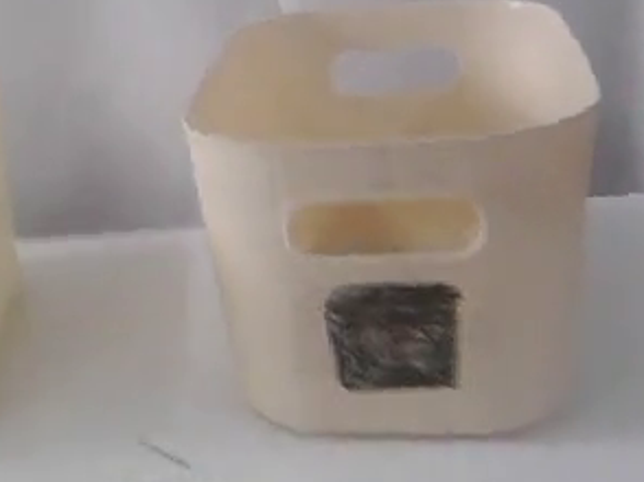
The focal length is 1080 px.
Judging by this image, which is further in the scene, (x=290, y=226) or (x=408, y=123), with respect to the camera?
(x=408, y=123)

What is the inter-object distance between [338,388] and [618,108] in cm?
40.0

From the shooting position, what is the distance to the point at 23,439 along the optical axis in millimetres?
522

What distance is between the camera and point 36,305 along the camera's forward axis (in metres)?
0.654

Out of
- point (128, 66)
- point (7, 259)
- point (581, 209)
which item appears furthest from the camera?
point (128, 66)

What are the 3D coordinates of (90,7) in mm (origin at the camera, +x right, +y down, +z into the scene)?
(-160, -163, 743)

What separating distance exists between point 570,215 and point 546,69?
14.9 cm

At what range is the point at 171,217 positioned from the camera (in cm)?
80.9

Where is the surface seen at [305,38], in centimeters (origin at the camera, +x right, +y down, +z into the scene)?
(-1.0, -11.8, 64.1)

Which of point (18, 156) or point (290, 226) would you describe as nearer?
point (290, 226)

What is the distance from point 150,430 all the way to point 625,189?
1.436 feet

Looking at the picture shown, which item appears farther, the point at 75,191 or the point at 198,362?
the point at 75,191

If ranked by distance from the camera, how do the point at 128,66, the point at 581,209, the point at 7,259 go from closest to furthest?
the point at 581,209, the point at 7,259, the point at 128,66

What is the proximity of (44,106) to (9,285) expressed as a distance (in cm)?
17.7

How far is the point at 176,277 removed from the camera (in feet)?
2.220

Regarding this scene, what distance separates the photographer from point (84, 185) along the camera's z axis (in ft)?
2.615

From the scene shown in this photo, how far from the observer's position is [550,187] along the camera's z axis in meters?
0.430

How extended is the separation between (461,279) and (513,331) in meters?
0.035

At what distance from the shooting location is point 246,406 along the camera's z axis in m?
0.534

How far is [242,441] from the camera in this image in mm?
507

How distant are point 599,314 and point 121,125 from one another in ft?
1.199

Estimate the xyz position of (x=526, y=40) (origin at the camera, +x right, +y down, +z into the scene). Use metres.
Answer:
(0.108, -0.107, 0.606)

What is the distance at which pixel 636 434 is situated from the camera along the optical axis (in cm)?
48.9
